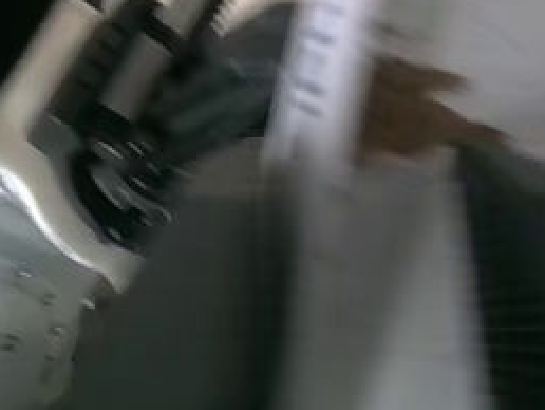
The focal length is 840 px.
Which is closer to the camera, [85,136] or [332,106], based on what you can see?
[332,106]

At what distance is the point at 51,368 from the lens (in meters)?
0.283

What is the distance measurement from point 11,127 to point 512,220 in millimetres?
137

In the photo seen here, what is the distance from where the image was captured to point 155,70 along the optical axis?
18.9cm

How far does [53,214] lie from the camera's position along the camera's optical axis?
19.5 cm

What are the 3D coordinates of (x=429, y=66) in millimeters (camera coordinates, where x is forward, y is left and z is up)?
(101, -19, 17)

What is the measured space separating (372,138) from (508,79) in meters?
0.023

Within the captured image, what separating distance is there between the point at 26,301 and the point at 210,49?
0.123 meters

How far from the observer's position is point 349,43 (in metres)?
0.089

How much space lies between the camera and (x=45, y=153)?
190 millimetres

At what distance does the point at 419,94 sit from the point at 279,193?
2.4 centimetres

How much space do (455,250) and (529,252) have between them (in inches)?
0.95

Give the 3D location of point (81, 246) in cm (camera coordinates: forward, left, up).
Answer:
(19.9, 4.4, -0.9)

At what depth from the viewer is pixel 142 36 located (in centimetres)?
18.9

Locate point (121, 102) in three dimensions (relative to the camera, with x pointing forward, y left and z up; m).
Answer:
(0.186, 0.033, 0.023)

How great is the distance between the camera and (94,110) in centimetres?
18.6

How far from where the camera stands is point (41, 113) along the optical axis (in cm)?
18.8

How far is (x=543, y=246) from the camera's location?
0.244ft
